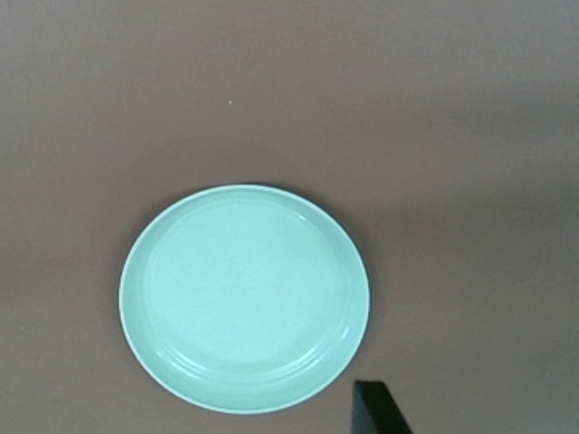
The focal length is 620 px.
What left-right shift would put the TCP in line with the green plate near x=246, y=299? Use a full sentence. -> The left/right displacement of the green plate near x=246, y=299 relative to the tool tip is 3.8 centimeters to the right.
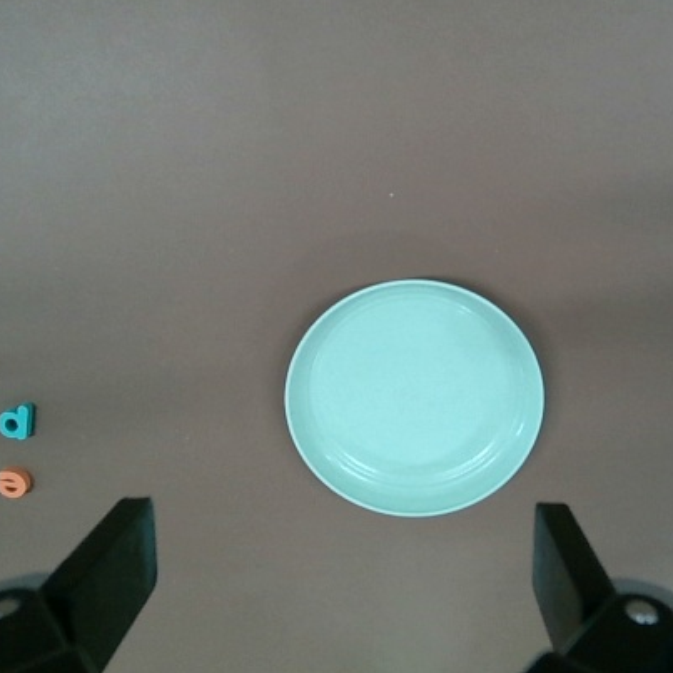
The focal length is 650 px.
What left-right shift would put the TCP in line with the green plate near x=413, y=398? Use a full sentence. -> The left/right displacement of the green plate near x=413, y=398 relative to the tool tip is 3.0 centimeters to the right.
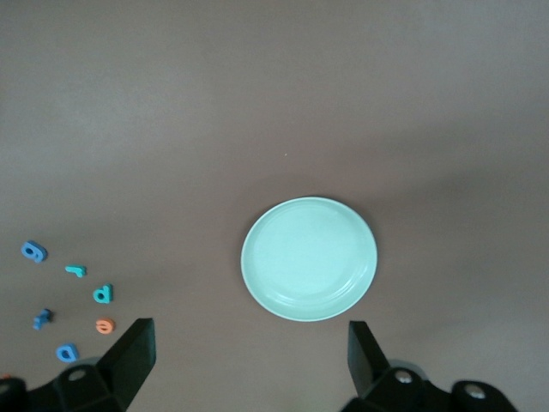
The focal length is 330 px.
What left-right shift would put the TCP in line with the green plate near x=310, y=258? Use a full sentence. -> The left/right displacement of the green plate near x=310, y=258 relative to the tool tip is 6.5 centimeters to the right.
